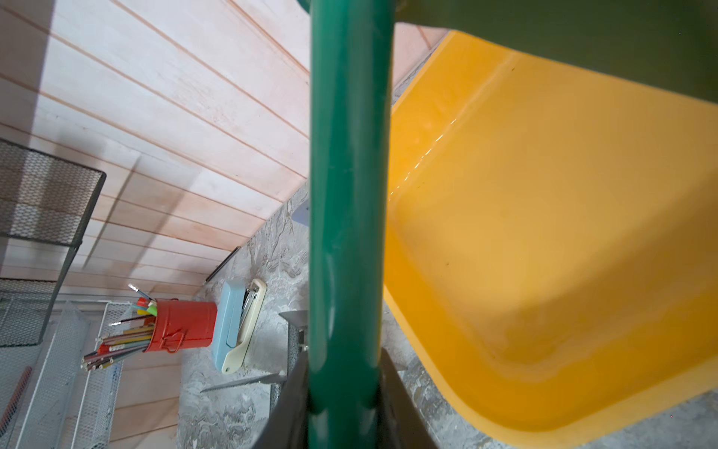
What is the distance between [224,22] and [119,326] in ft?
1.850

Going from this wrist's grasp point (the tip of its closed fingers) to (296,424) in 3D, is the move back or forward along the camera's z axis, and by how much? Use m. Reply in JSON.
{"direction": "back", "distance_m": 0.041}

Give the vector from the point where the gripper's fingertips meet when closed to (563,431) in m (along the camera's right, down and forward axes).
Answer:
(0.109, 0.047, 0.030)

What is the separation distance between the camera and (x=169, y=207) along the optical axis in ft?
1.550

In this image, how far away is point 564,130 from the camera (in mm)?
212

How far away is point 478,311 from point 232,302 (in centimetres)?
37.0

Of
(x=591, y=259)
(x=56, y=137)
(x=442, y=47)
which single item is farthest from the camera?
(x=56, y=137)

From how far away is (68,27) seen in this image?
0.263 metres

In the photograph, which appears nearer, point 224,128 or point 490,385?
point 490,385

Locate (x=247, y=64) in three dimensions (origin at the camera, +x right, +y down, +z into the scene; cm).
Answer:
(-12.7, -19.1, 32.9)

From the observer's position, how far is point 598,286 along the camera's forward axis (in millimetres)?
177

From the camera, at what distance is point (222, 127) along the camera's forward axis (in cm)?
38.4

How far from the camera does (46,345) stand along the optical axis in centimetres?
49.8

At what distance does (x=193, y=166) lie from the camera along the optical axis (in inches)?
16.59

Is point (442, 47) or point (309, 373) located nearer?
point (309, 373)

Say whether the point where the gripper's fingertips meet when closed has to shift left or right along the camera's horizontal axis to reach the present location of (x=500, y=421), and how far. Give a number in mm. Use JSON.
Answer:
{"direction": "right", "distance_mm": 89}

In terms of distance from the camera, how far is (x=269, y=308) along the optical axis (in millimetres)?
442

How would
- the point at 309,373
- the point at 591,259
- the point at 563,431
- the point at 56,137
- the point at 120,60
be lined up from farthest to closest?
1. the point at 56,137
2. the point at 120,60
3. the point at 591,259
4. the point at 563,431
5. the point at 309,373

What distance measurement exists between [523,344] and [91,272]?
0.787 meters

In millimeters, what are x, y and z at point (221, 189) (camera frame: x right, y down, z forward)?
(-230, -56, 471)

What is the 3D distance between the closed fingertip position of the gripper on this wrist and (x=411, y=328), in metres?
0.107

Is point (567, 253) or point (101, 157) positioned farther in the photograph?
point (101, 157)

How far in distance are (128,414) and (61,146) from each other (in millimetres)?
563

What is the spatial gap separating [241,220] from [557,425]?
1.782 ft

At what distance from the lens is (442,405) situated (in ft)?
0.750

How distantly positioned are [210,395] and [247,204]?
1.216 ft

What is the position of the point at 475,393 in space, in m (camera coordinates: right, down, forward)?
(0.087, 0.106, 0.166)
